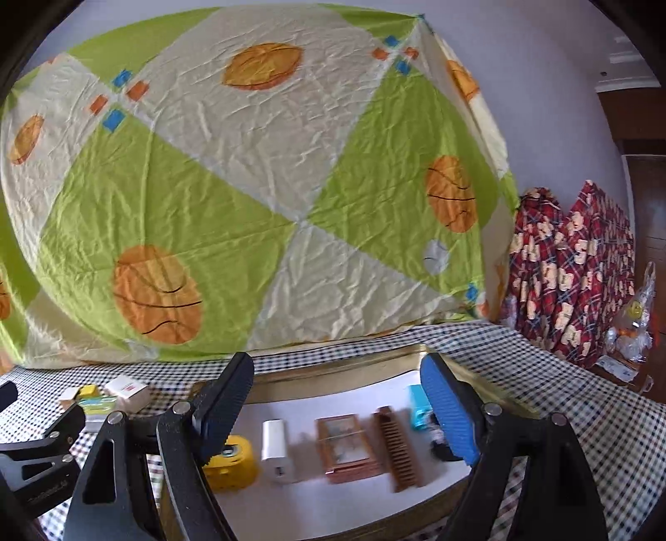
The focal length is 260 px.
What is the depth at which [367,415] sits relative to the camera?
0.824ft

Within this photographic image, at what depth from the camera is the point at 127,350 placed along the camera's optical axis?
33.9 centimetres

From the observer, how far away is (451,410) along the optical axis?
78 millimetres

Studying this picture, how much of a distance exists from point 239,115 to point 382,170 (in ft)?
0.841

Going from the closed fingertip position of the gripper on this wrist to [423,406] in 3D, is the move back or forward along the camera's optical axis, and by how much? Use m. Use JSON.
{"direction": "forward", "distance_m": 0.081}

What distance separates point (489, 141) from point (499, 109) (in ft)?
0.498

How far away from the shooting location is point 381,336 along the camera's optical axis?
1.493ft

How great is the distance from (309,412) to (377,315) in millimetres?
225

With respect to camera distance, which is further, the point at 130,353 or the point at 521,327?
the point at 521,327

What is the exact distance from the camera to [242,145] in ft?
1.069

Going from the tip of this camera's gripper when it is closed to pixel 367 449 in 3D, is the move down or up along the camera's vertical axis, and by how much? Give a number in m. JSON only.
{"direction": "down", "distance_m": 0.099}

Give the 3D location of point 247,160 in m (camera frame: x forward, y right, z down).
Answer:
(0.333, -0.132, -0.189)

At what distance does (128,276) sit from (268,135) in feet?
1.003

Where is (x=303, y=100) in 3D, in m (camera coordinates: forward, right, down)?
(0.342, -0.053, -0.311)

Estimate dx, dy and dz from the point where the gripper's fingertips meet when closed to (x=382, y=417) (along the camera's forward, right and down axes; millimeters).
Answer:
(95, 45, 91)

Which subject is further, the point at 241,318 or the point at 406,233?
the point at 406,233

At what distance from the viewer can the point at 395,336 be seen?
449 millimetres

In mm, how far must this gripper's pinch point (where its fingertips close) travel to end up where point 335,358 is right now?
274

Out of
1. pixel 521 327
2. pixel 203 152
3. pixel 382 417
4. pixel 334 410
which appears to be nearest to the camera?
pixel 382 417

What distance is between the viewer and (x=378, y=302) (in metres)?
0.436

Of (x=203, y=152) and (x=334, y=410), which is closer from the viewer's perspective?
(x=334, y=410)

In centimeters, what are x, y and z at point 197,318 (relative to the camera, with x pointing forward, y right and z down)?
(34.6, -20.8, 4.8)

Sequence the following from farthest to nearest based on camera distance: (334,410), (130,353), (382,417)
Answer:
(130,353), (334,410), (382,417)

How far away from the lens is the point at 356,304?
42.4 cm

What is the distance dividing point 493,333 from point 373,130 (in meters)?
0.423

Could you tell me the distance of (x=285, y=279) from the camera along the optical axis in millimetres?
382

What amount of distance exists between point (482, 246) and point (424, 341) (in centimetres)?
25.3
